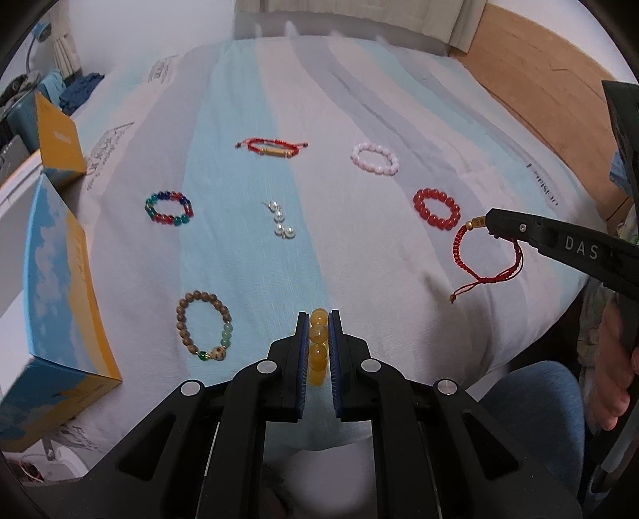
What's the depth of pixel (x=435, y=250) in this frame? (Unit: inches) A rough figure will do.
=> 11 inches
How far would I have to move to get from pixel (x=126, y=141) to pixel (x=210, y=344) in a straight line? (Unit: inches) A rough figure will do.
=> 18 inches
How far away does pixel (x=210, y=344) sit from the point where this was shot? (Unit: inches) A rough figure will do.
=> 8 inches
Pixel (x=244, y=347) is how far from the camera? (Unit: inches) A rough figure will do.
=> 8 inches
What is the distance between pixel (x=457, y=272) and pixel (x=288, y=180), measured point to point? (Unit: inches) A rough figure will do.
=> 10 inches
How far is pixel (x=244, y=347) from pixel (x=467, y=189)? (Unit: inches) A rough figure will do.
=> 16 inches
